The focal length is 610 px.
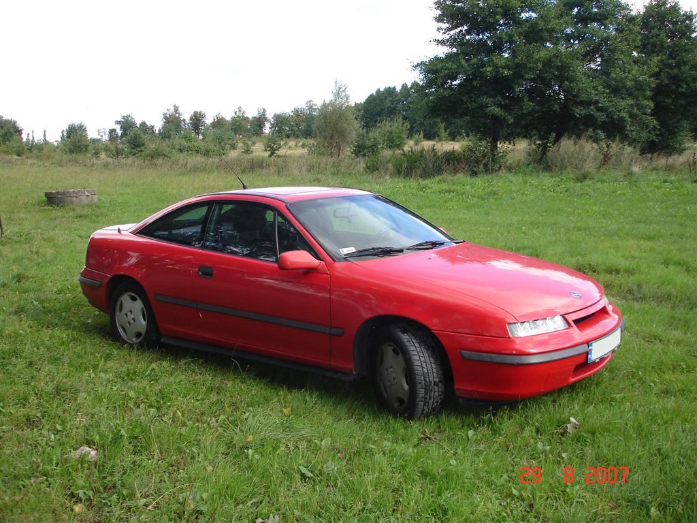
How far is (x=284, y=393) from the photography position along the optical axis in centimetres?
426

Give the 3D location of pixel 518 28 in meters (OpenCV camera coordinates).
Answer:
(6.68, -9.17, 24.03)

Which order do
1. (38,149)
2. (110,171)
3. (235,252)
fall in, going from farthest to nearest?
(38,149) → (110,171) → (235,252)

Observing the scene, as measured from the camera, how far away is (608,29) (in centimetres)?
2827

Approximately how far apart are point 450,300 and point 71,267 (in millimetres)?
6724

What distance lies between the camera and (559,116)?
27859mm

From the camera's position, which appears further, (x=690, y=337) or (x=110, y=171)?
(x=110, y=171)

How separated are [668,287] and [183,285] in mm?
5027

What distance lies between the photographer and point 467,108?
25.2m

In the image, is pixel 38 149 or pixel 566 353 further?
pixel 38 149

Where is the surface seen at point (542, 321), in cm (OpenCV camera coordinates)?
(113, 35, 357)

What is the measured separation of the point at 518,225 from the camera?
11164 millimetres

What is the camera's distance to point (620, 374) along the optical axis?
172 inches

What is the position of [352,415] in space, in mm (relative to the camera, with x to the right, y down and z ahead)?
(29, 1005, 3982)

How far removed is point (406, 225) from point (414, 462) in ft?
7.43

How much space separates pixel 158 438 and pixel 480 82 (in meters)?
23.7

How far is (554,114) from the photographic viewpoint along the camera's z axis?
2759 centimetres

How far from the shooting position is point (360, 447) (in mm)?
3439

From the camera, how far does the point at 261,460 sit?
3.26 meters

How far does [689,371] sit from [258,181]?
1853cm

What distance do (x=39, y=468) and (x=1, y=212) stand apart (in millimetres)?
13964

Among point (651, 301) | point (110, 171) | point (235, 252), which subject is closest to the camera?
point (235, 252)

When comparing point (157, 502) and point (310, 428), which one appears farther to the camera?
point (310, 428)
